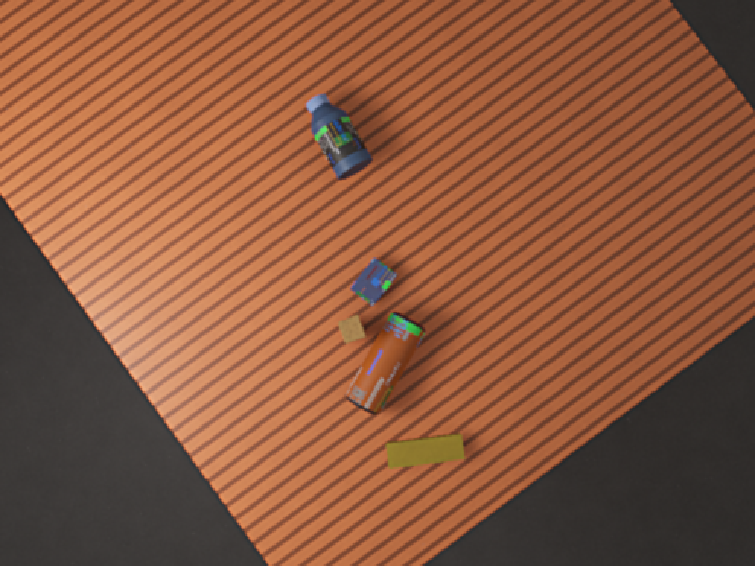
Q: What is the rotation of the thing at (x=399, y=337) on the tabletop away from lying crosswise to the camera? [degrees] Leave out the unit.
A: 61
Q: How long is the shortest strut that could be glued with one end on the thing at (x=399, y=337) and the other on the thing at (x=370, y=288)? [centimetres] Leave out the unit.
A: 2.5
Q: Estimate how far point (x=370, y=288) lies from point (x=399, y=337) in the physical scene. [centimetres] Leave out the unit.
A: 8.3
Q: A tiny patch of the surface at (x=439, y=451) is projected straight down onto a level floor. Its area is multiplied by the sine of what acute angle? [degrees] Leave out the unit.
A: 90
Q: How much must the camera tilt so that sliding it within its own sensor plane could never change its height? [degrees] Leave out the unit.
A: 5
